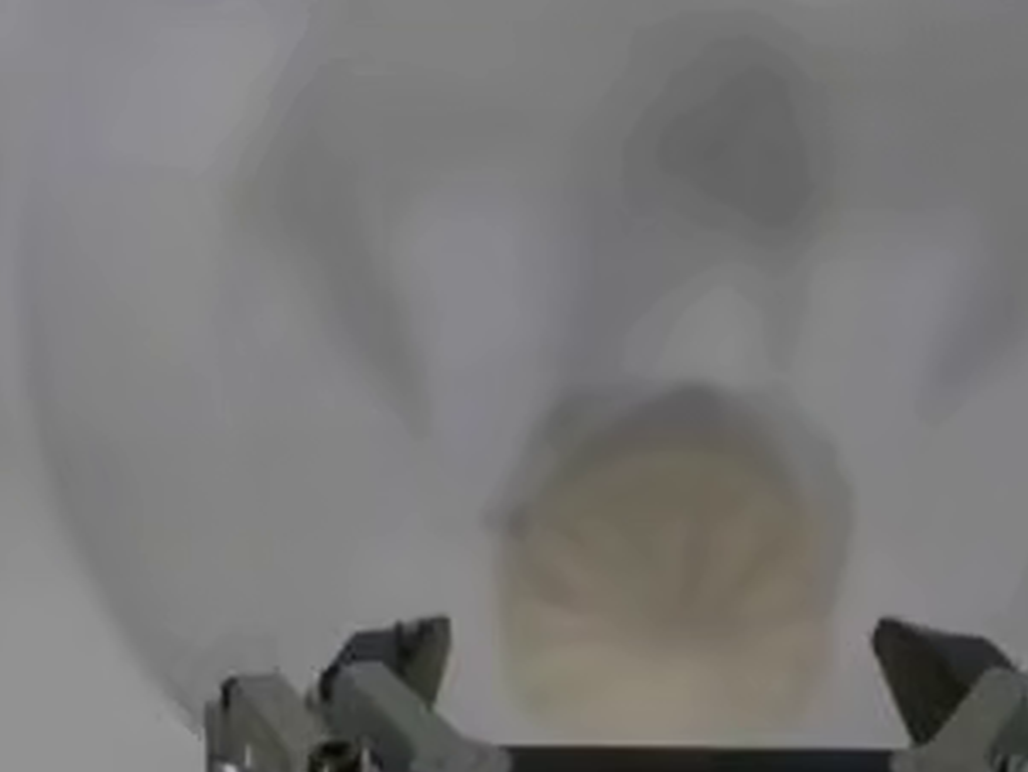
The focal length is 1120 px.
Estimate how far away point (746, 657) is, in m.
0.276
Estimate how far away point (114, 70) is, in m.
0.250
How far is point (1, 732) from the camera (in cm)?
28.1
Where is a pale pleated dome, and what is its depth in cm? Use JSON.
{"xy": [671, 561], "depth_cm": 27.7}
